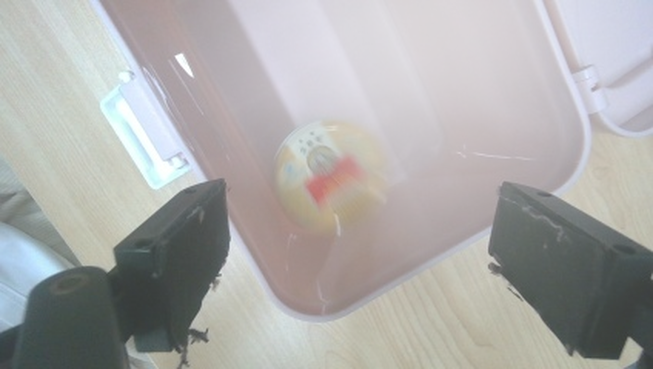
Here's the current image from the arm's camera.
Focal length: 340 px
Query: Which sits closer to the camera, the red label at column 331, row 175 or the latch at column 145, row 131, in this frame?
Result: the latch
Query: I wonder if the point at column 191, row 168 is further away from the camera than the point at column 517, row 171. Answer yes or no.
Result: no
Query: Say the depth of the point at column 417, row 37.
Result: 9.4 inches
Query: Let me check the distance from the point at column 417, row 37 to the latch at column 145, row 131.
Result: 7.7 inches
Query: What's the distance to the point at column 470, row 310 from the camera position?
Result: 11.6 inches
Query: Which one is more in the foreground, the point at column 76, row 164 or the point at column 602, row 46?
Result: the point at column 602, row 46
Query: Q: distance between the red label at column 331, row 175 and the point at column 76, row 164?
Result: 7.5 inches
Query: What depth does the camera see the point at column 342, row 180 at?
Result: 9.4 inches
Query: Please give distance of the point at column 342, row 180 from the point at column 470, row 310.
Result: 6.7 inches
